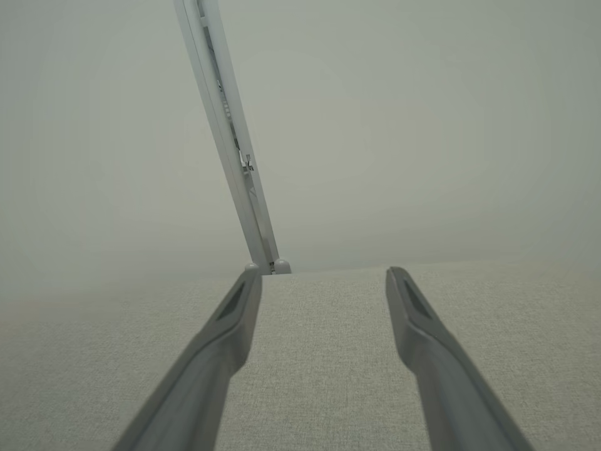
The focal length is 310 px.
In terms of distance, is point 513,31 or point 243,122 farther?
point 243,122

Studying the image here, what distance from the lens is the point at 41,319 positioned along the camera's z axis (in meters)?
0.463

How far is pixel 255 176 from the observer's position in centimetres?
69.5

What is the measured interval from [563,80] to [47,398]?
2.783 feet

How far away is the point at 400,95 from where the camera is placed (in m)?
0.575

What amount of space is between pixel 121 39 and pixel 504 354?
2.609ft

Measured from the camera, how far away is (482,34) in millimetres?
514

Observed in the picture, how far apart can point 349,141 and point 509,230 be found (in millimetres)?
388

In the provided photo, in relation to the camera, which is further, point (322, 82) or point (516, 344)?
point (322, 82)

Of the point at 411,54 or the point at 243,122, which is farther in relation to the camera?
the point at 243,122

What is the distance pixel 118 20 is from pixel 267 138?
345 millimetres

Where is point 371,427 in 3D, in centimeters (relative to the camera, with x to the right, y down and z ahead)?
(5.2, 14.9, 21.3)

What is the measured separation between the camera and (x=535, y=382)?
223 mm

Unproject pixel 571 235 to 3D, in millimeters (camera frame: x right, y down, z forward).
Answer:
(568, 18, 601)

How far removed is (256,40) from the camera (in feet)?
1.935

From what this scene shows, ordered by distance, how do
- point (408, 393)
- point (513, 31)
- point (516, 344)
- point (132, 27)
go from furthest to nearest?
point (132, 27) > point (513, 31) > point (516, 344) > point (408, 393)

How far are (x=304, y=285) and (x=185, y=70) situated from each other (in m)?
0.487

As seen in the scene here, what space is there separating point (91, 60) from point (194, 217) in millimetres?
367

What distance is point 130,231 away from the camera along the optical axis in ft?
2.640

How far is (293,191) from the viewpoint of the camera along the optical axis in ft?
2.265

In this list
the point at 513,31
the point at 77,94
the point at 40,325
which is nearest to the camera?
the point at 40,325

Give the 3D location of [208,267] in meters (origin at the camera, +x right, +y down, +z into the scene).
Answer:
(-0.238, 0.110, 0.808)

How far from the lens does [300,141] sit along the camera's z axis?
0.645m
